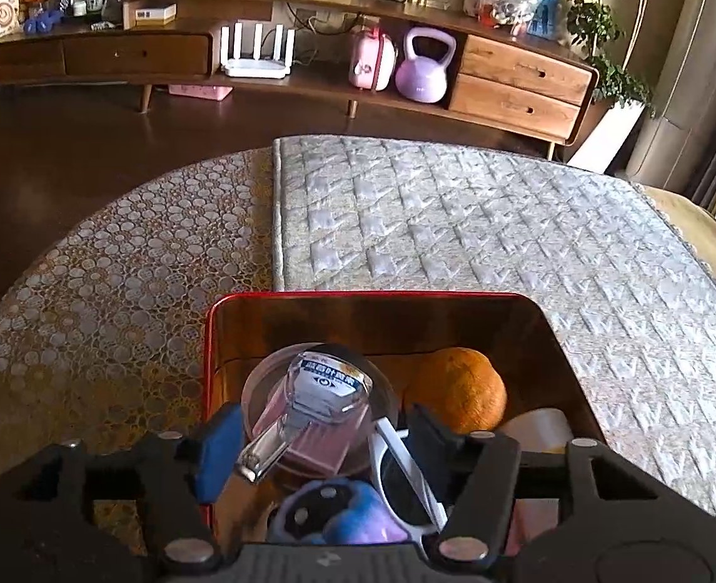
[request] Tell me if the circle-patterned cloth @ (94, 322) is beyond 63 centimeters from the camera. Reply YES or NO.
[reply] NO
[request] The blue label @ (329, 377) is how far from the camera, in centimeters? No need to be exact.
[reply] It's about 21 centimeters away.
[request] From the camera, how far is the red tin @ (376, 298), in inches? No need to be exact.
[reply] Roughly 10 inches.
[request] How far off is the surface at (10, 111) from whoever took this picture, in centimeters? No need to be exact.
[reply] Close to 148 centimeters.
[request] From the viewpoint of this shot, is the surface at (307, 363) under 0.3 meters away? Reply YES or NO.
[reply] YES
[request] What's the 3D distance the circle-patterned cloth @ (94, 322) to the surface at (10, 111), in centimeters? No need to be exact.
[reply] Best guess: 194 centimeters.
